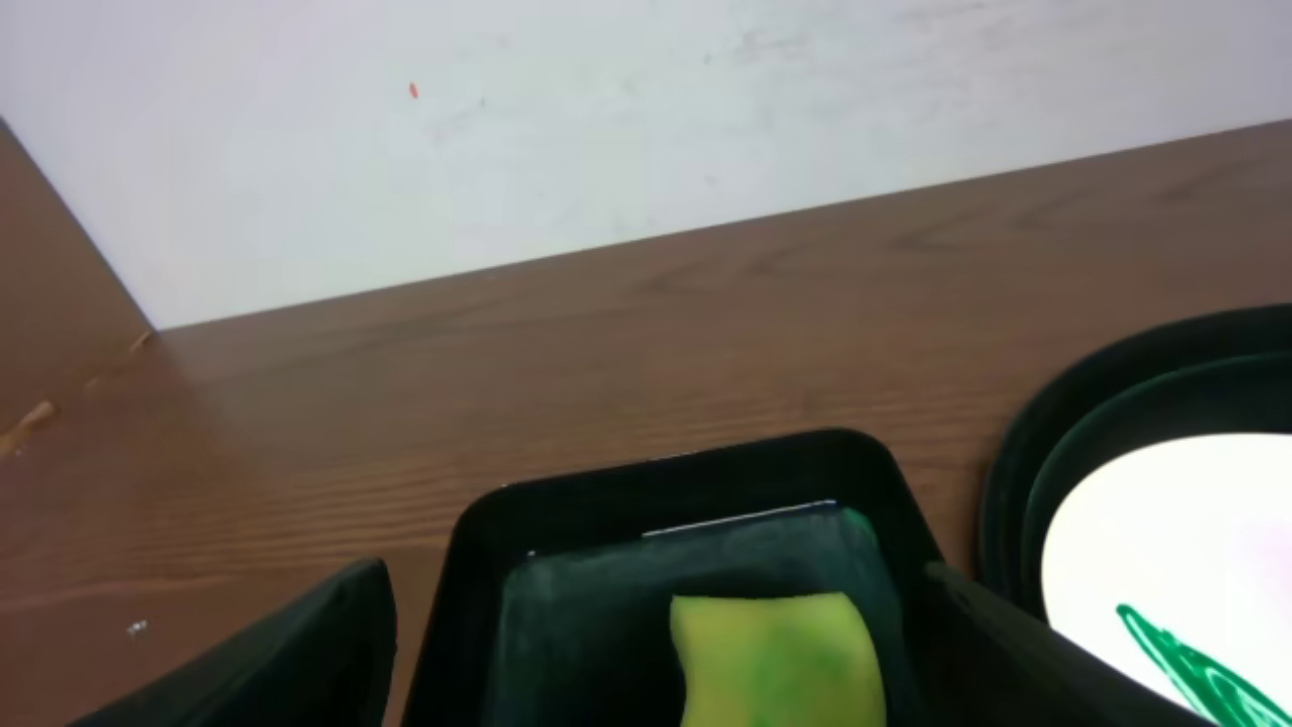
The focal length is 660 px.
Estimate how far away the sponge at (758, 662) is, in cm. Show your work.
Physical size ≈ 6.5 cm
Edges: (683, 666), (876, 658)
Size in the image = √((876 − 683)² + (666 − 658)²) = 193 px
Depth = focal length × physical size / size in the image = 660 × 6.5 / 193 = 22.2 cm
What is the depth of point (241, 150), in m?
0.57
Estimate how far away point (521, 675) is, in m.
0.27
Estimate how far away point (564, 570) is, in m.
0.31
